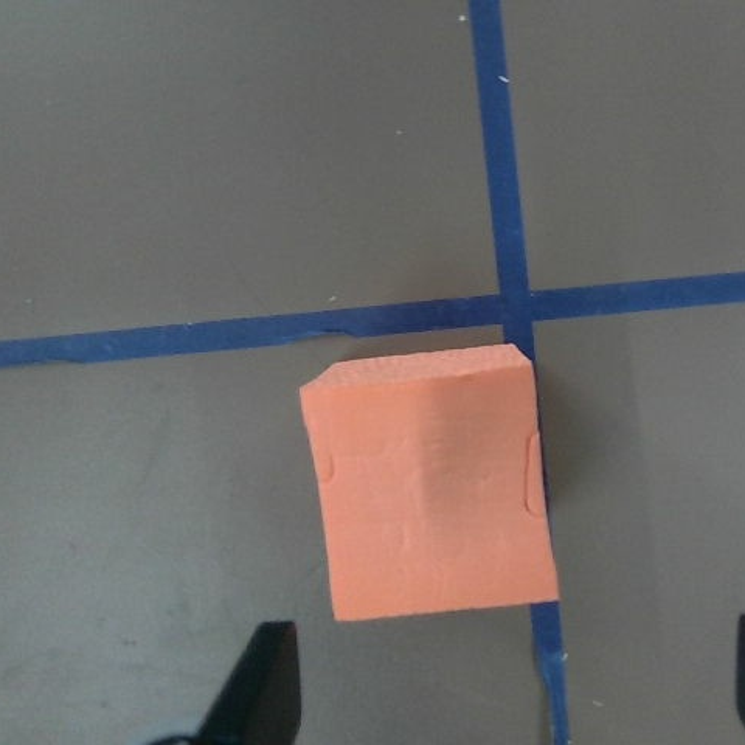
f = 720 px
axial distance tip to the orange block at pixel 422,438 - 0.02 m
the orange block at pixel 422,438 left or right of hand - left
